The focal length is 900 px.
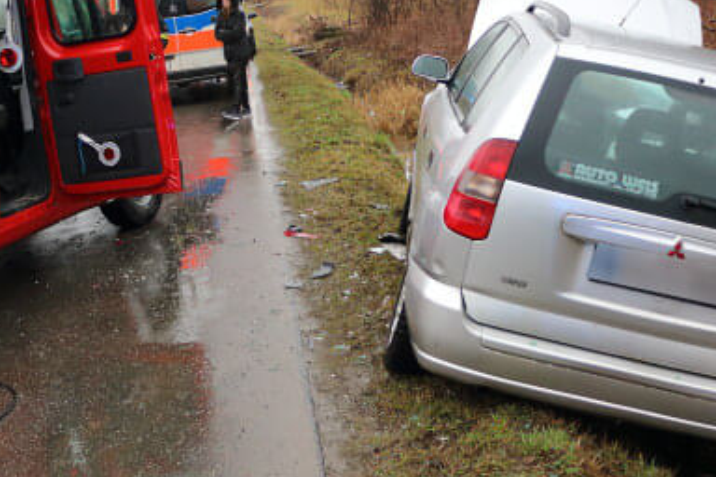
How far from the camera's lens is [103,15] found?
6.48 meters

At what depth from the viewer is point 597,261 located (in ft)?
11.9

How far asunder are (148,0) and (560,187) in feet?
12.9

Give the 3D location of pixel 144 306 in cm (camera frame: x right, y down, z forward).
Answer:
(-143, 45, 597)

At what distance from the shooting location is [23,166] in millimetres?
6791

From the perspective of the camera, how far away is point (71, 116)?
6.53 metres

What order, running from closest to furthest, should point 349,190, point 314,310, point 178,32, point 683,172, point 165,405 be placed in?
point 683,172 < point 165,405 < point 314,310 < point 349,190 < point 178,32

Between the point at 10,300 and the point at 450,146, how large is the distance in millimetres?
3487

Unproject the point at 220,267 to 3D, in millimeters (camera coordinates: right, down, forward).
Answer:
(-1033, 212, 6721)

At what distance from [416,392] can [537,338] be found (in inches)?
37.9

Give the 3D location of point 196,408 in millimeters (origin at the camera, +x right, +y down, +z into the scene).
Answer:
(-809, 845, 4513)

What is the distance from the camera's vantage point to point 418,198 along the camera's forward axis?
5.10 m

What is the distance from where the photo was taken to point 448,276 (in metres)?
3.84

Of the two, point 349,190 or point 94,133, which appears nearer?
point 94,133

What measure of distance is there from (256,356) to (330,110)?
857cm

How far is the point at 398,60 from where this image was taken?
17.7m

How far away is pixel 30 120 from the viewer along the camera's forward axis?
6652 millimetres

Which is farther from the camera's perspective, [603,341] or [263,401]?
[263,401]

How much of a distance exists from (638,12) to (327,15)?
2385 centimetres

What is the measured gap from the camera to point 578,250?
11.9 feet

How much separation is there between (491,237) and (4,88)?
4.69m

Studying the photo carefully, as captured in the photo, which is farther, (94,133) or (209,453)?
(94,133)

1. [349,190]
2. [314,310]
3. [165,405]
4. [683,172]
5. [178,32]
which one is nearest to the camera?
[683,172]
